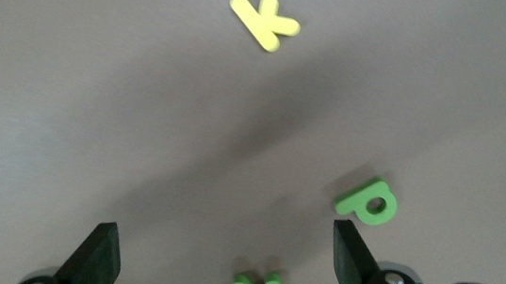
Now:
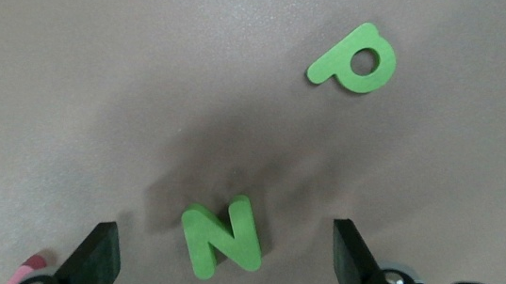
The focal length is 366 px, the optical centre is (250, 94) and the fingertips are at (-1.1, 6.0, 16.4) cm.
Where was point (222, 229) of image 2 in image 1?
out of view
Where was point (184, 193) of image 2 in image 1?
[232, 265]
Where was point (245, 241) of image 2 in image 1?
out of view
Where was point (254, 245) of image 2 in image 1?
out of view
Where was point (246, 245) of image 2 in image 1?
out of view
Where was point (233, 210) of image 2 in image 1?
out of view
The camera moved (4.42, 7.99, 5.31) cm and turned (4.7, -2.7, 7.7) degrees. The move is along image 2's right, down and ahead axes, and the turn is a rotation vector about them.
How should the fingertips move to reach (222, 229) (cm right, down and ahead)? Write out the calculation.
Match in image 1: out of view, so can't triangulate
Depth ≈ 15.3 cm
Right of the camera = (x - centre x) × depth / focal length = (222 - 250) × 15.3 / 366 = -1.2 cm
Down from the camera = (y - centre y) × depth / focal length = (229 - 94) × 15.3 / 366 = 5.6 cm
From the fingertips = (right, down, depth) - fingertips = (-1.2, 5.6, 15.3) - (-1.1, 6.0, 16.4) = (-0.1, -0.4, -1.1) cm
Would the fingertips close on that exact spot? yes
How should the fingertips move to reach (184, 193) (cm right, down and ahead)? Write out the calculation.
Match in image 1: (232, 265)
Lens distortion: small
Without the rotation = (232, 265) rotated by (-4.7, 2.7, -7.7) degrees = (275, 303)
Parallax in y = 303 - 193 = 110 px
Pixels from centre = 303 - 94 = 209 px
Depth = (focal length × move down - pixels from centre × move ahead) / parallax = (366 × 7.99 - 209 × 5.31) / 110 = (2924.34 - 1109.79) / 110 = 1814.55 / 110 = 16.5 cm
Right of the camera = (x - centre x) × depth / focal length = (184 - 250) × 16.5 / 366 = -3.0 cm
Down from the camera = (y - centre y) × depth / focal length = (193 - 94) × 16.5 / 366 = 4.5 cm
From the fingertips = (right, down, depth) - fingertips = (-3.0, 4.5, 16.5) - (-1.1, 6.0, 16.4) = (-1.9, -1.5, 0.1) cm
Would the fingertips close on that exact spot? maybe
